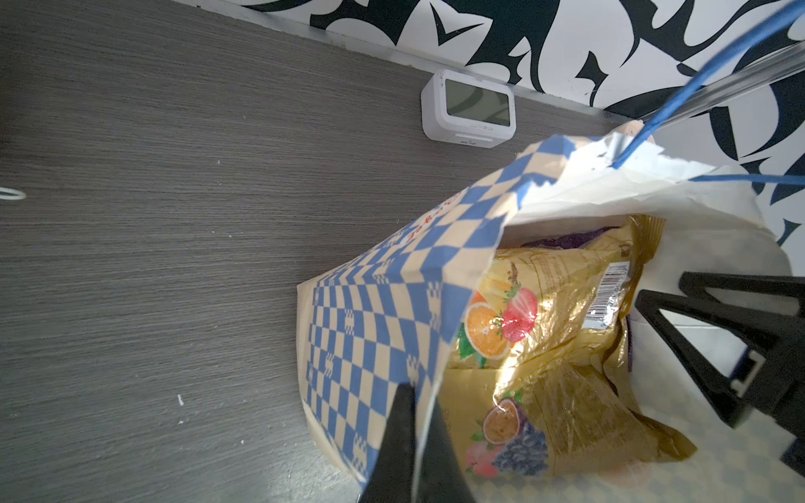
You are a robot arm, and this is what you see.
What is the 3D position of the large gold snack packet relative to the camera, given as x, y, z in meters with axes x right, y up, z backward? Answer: [0.091, -0.107, -0.201]
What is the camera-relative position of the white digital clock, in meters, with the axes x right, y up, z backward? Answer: [0.079, 0.174, -0.384]
